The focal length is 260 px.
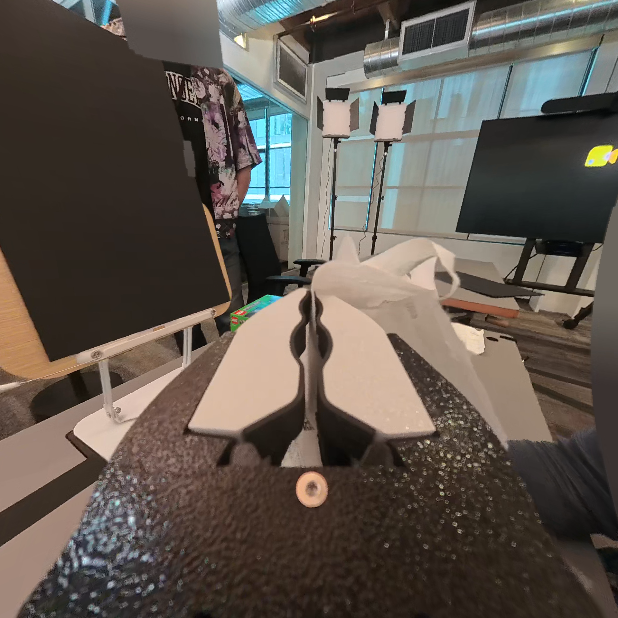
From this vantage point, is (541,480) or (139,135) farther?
(139,135)

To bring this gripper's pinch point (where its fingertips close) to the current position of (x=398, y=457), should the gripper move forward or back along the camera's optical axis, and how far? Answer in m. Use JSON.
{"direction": "back", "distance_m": 0.085}

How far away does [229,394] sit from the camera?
0.072m

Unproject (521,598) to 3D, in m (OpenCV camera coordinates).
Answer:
(0.031, 0.042, 0.038)

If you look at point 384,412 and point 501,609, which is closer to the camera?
point 501,609

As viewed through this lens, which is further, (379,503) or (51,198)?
(51,198)

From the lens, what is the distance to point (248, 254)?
1.407 metres

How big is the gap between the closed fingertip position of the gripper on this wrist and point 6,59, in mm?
466

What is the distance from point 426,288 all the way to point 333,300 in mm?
51

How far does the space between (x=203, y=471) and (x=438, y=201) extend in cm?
461.8

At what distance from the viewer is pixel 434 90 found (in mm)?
3551

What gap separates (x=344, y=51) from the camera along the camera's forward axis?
11.655 feet

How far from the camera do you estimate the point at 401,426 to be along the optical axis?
65 millimetres

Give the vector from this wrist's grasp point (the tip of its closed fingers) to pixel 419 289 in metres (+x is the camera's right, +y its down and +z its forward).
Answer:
(0.055, -0.001, -0.015)

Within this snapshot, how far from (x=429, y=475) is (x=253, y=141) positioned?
1.413m

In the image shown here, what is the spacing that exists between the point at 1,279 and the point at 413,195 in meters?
4.583

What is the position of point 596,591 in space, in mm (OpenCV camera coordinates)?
(298, 293, 269)

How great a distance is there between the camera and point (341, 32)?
3.491m

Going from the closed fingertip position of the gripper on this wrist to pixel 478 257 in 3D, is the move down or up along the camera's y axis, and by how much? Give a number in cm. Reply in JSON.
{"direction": "up", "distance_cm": 73.1}

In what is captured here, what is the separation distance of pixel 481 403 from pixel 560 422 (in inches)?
78.00

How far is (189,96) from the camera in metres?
0.950

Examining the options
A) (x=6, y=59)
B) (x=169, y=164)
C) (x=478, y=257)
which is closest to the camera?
(x=6, y=59)

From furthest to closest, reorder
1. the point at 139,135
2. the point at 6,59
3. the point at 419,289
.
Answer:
the point at 139,135
the point at 6,59
the point at 419,289

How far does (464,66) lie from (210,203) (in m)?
4.137

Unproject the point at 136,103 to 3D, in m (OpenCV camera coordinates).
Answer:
(-0.275, -0.329, 0.415)

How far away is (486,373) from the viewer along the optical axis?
2.124 ft

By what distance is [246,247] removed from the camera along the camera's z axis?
140.2 cm
